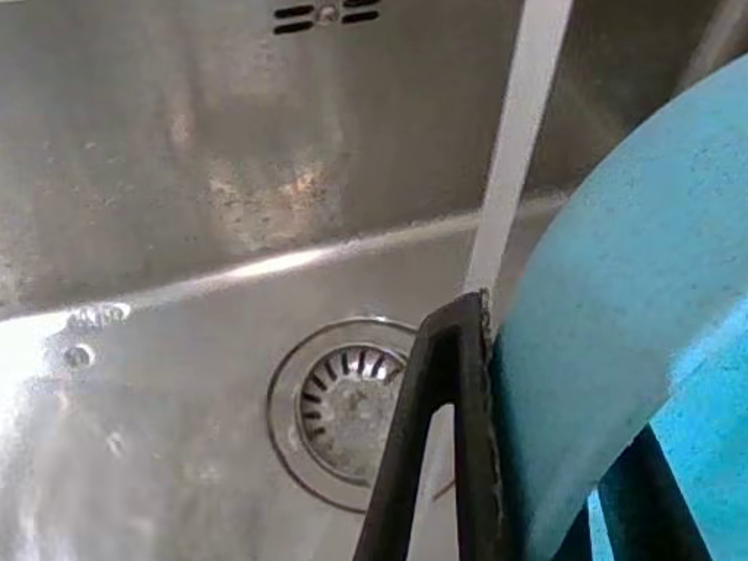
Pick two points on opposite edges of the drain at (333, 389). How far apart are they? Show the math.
Real size: about 9.9 cm
Edge pixels: (307, 490), (352, 320)
Apparent size = sqrt((352 - 307)^2 + (490 - 320)^2) = 176 px
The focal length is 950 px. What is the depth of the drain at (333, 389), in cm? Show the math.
Distance from the camera = focal length * real size / apparent size = 950 * 9.9 / 176 = 53.4 cm
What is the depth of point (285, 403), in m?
0.502
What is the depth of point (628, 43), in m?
0.511
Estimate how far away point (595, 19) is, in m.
0.488
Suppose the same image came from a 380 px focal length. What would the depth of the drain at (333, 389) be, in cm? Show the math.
Distance from the camera = focal length * real size / apparent size = 380 * 9.9 / 176 = 21.4 cm
